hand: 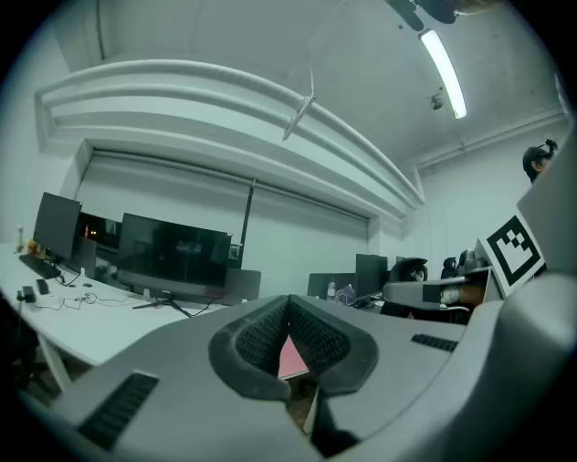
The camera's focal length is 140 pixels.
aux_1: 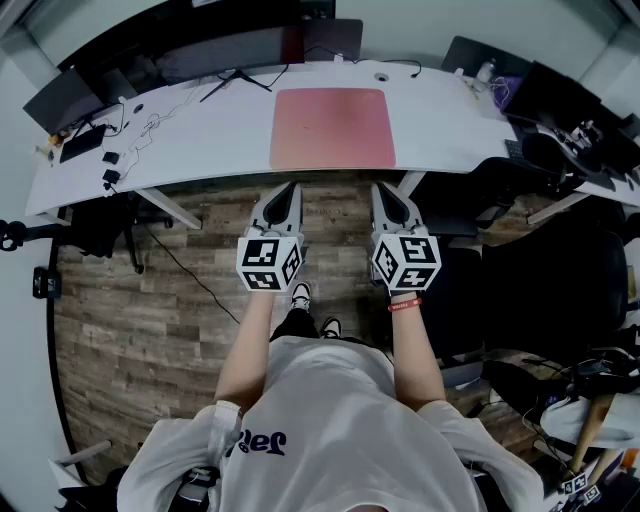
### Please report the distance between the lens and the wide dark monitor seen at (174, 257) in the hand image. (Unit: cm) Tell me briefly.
Around 60.0 cm.

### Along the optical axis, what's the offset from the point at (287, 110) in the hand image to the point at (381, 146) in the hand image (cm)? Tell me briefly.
81.6 cm farther.

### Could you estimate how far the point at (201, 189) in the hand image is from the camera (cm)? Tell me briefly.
Roughly 108.0 cm from the viewpoint.

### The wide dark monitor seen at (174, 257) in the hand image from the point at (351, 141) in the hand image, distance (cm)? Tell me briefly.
About 144.7 cm.

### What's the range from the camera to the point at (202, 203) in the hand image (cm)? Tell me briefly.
I'd estimate 107.4 cm.

